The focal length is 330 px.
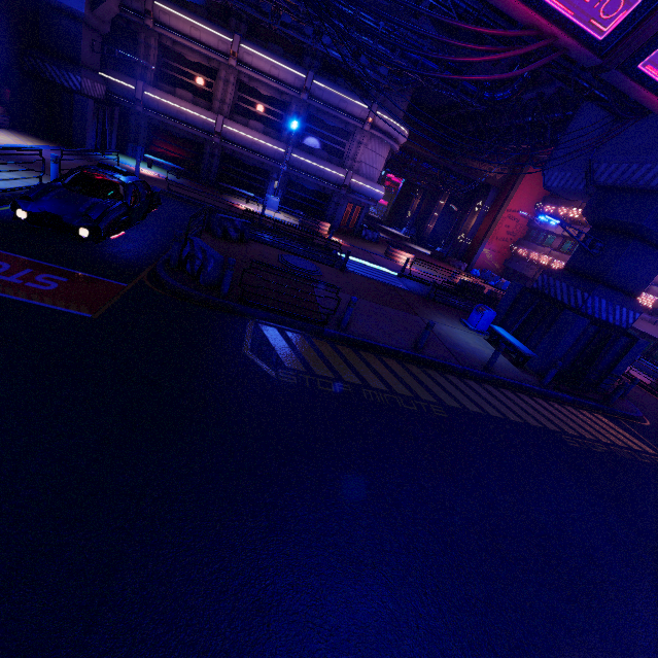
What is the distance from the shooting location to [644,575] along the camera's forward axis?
5.85 meters

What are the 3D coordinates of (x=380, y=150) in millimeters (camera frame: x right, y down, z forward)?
(4090, -14162, 26234)

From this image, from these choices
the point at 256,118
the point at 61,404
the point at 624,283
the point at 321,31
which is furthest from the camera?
the point at 256,118

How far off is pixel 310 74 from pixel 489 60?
18.8m

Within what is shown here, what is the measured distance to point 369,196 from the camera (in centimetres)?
2710

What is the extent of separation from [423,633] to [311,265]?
13095 millimetres

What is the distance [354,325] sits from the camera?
1071 cm

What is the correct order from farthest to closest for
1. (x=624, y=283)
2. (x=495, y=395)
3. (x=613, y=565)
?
1. (x=624, y=283)
2. (x=495, y=395)
3. (x=613, y=565)

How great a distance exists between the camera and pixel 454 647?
12.3 feet

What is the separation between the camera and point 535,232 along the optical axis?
35.3m

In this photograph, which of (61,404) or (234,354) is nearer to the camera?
(61,404)

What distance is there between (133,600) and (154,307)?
5.95m

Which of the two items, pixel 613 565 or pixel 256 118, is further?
pixel 256 118

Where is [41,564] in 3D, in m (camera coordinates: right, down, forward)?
(-2.69, 2.21, 3.08)

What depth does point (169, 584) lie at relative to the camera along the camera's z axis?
3296 mm

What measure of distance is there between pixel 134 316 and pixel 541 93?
24.4 m

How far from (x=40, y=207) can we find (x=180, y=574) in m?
9.03

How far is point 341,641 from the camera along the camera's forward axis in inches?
134

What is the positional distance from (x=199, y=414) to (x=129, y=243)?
773 cm

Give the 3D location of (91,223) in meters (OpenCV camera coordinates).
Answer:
(-6.04, -2.67, 8.36)

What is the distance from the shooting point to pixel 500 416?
928 centimetres

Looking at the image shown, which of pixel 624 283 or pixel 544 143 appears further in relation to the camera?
pixel 544 143

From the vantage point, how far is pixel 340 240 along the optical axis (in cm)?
2445
